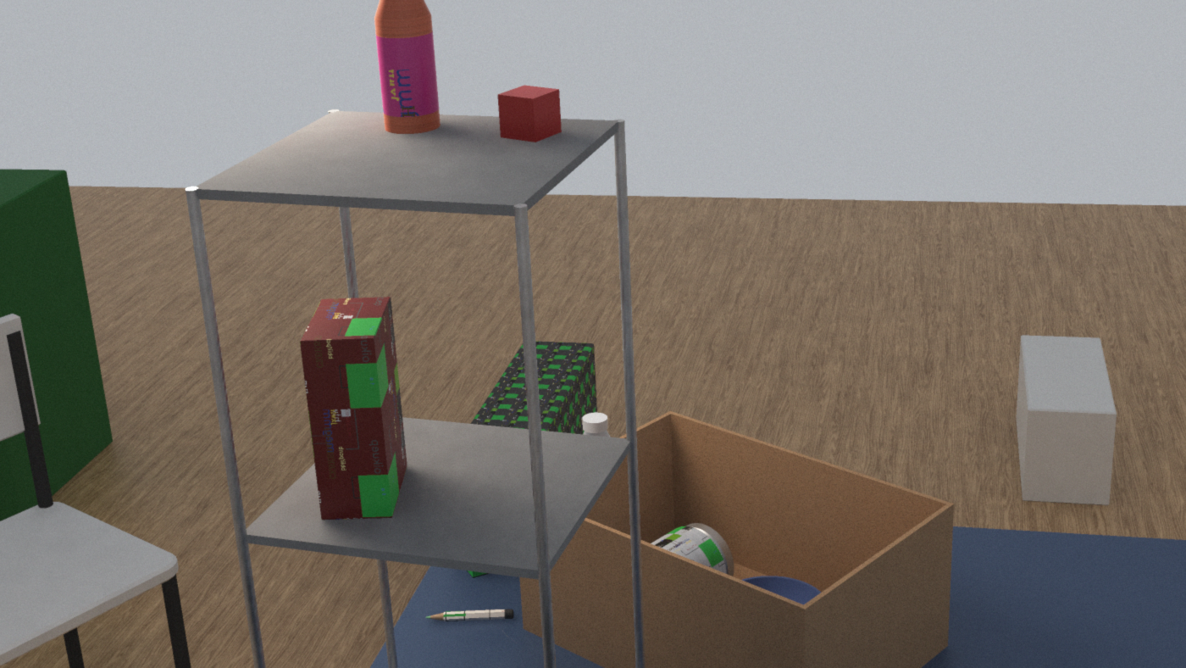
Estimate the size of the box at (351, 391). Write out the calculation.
True span ≈ 18.9 cm
Edges: (343, 299), (364, 518)
Span in pixels = √((364 − 343)² + (518 − 299)²) = 220 px
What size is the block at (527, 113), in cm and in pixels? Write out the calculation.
True span ≈ 5.1 cm
Edges: (499, 115), (560, 112)
Span in pixels = √((560 − 499)² + (115 − 112)²) = 61 px
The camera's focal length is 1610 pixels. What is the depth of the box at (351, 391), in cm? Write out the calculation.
Distance from the camera = focal length × true span ÷ span in pixels = 1610 × 18.9 ÷ 220 = 138.3 cm
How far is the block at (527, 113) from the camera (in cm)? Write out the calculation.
Distance from the camera = focal length × true span ÷ span in pixels = 1610 × 5.1 ÷ 61 = 134.6 cm
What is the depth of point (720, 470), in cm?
185.7
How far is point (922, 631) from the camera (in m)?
1.660
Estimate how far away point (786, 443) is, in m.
4.273
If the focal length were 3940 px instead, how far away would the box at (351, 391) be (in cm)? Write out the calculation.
Distance from the camera = focal length × true span ÷ span in pixels = 3940 × 18.9 ÷ 220 = 338.5 cm
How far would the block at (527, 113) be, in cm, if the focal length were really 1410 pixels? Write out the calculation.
Distance from the camera = focal length × true span ÷ span in pixels = 1410 × 5.1 ÷ 61 = 117.9 cm
